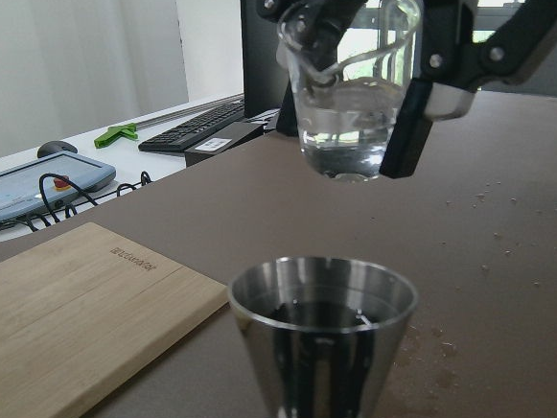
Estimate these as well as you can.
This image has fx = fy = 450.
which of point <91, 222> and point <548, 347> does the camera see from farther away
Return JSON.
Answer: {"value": "point <91, 222>"}
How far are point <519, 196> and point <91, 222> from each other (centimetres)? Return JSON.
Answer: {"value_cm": 56.9}
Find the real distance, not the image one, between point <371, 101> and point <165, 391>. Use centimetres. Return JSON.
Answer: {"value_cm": 28.4}
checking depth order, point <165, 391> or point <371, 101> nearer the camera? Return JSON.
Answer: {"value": "point <371, 101>"}
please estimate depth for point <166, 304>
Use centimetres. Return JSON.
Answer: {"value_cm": 40.8}
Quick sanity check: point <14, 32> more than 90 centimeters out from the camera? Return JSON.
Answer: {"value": true}
